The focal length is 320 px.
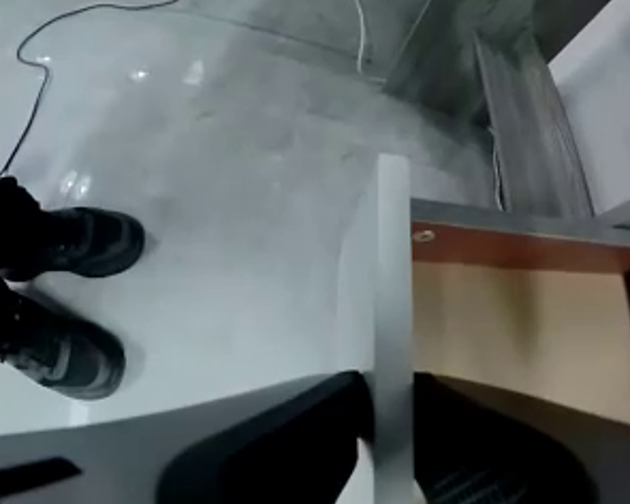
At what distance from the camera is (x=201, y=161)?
2.142ft

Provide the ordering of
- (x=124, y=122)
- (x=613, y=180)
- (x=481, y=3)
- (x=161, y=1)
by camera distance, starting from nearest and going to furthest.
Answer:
(x=613, y=180)
(x=481, y=3)
(x=124, y=122)
(x=161, y=1)

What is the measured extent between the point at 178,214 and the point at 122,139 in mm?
217

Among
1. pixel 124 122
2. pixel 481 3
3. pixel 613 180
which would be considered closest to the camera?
pixel 613 180

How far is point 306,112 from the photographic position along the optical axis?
2.442 feet

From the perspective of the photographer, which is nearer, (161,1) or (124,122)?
(124,122)

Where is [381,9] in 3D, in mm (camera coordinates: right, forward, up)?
(142, 671, 615)

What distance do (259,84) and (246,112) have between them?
3.84 inches

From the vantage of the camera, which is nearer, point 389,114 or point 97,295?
point 97,295

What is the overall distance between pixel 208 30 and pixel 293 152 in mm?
457

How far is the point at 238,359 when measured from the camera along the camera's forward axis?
0.547m

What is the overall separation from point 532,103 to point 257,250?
619mm

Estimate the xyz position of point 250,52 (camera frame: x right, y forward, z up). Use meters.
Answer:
(-0.190, 0.773, 0.520)

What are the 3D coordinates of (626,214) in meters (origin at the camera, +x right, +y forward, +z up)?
(0.180, 0.131, 0.018)

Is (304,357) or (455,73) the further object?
(455,73)

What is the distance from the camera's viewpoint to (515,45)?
56.0 centimetres

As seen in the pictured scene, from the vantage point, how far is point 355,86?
0.808 metres

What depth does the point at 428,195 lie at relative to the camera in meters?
0.742

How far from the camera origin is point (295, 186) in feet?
2.214

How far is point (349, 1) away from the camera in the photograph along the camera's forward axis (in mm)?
671

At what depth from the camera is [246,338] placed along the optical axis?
1.842ft

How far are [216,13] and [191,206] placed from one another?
578 mm

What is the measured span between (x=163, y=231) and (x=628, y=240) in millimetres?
657
